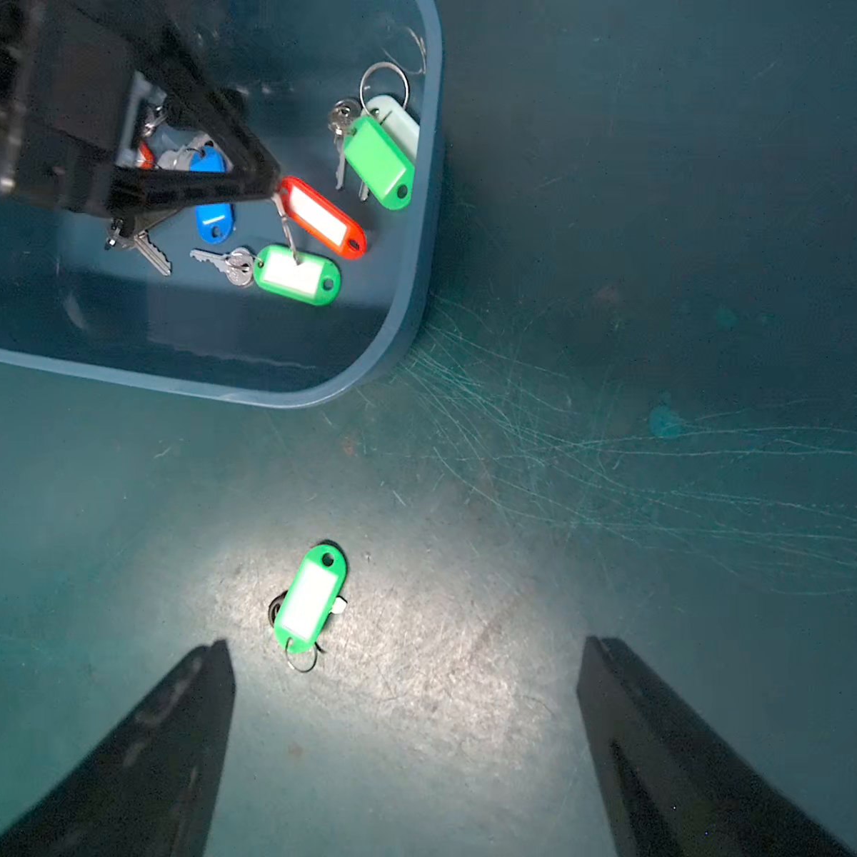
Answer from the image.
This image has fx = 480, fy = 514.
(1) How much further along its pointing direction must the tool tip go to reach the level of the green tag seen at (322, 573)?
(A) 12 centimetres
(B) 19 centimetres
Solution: A
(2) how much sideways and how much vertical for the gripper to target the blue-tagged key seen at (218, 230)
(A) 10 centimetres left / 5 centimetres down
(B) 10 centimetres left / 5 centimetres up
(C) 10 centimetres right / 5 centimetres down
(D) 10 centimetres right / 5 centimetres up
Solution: B
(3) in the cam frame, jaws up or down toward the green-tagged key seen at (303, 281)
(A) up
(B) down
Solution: A
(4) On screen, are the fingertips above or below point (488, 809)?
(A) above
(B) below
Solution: A
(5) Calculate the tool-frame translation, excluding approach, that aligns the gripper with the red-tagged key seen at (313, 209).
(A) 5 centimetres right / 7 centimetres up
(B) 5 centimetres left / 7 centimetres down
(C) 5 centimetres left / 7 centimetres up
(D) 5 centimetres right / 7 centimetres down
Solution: C
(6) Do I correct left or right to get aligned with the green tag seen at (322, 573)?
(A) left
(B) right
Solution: A
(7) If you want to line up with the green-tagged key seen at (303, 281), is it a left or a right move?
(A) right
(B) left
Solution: B
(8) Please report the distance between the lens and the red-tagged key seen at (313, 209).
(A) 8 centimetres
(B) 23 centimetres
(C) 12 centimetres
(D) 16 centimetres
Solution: B
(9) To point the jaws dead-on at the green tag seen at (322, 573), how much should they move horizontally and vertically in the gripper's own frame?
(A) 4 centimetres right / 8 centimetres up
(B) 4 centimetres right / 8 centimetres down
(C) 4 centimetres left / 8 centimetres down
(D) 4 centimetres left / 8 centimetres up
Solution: C
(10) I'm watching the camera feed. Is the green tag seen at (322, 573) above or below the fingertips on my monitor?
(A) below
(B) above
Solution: B
